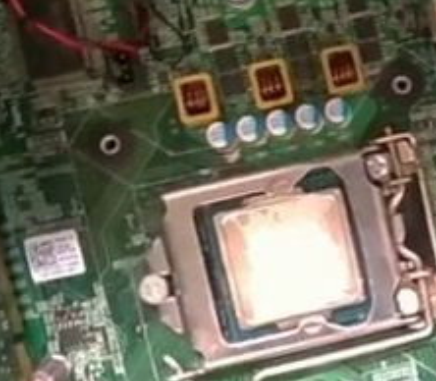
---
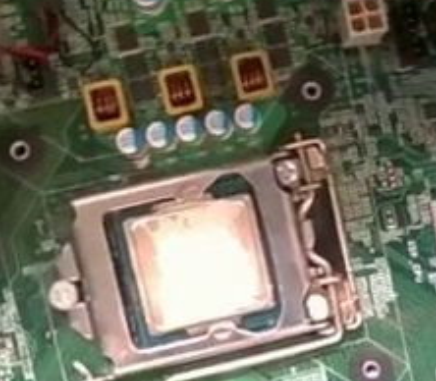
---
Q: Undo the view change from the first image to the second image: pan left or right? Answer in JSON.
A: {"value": "left"}
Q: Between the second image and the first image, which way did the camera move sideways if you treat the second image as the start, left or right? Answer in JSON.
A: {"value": "left"}
